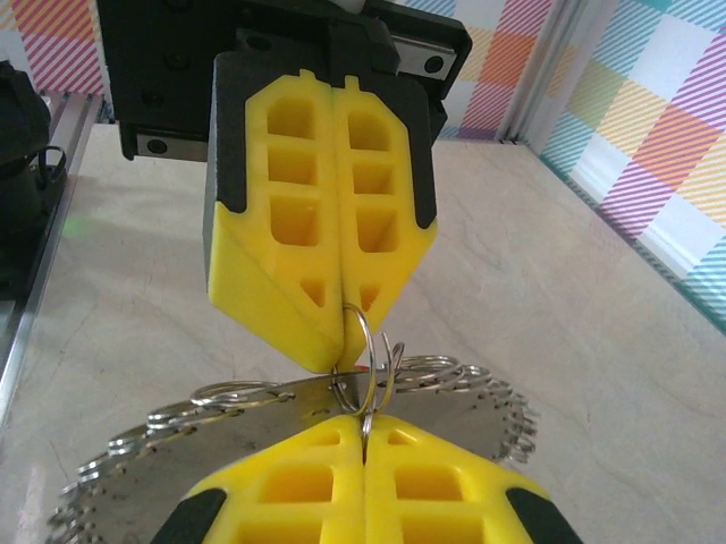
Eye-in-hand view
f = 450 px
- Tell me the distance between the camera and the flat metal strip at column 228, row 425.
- Estimated at 4.1 in.
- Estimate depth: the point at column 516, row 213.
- Close to 24.8 in.
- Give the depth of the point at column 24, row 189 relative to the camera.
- It's 15.4 in away.
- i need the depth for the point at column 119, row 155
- I'd estimate 21.6 in.
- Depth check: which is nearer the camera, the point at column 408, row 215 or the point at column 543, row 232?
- The closer one is the point at column 408, row 215.
